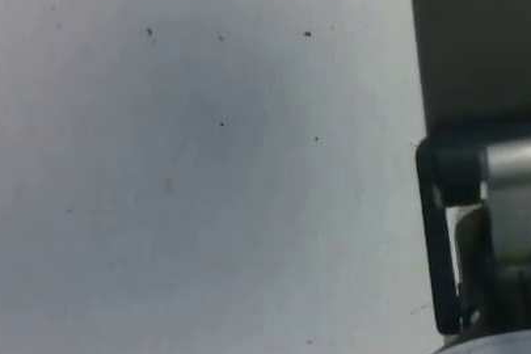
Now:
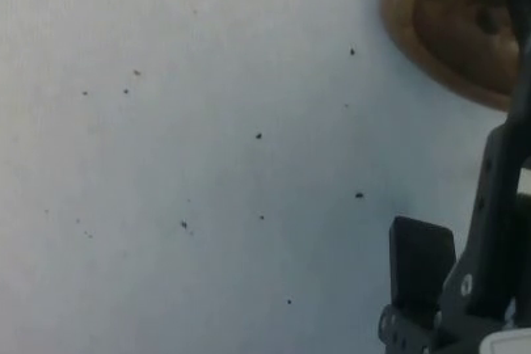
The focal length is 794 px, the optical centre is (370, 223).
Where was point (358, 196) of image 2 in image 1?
[307, 34]
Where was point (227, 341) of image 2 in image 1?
[157, 155]
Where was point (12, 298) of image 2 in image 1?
out of view
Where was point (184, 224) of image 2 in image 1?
[149, 31]
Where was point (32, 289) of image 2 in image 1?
out of view
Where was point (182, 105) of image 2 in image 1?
out of view
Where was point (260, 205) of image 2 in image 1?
[225, 27]
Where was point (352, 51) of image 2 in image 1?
out of view
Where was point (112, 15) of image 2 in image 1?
out of view
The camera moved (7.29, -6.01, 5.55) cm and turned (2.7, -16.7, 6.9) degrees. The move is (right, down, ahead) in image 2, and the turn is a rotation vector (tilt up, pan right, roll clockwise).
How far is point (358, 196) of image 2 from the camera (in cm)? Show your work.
In image 1: (307, 34)
Lens distortion: small
With the camera's turn undone = (307, 34) rotated by (-2.7, 16.7, -6.9) degrees = (520, 66)
Parallax in x = 520 - 358 = 162 px
Pixels from centre = 520 - 370 = 150 px
Depth = (focal length * move right - pixels from centre * move ahead) / parallax = (794 * 7.29 - 150 * 5.55) / 162 = (5788.26 - 832.5) / 162 = 4955.76 / 162 = 30.6 cm
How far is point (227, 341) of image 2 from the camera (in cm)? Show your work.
In image 1: (157, 155)
Lens distortion: small
With the camera's turn undone = (157, 155) rotated by (-2.7, 16.7, -6.9) degrees = (389, 206)
Parallax in x = 389 - 227 = 162 px
Pixels from centre = 389 - 370 = 19 px
Depth = (focal length * move right - pixels from centre * move ahead) / parallax = (794 * 7.29 - 19 * 5.55) / 162 = (5788.26 - 105.45) / 162 = 5682.81 / 162 = 35.1 cm
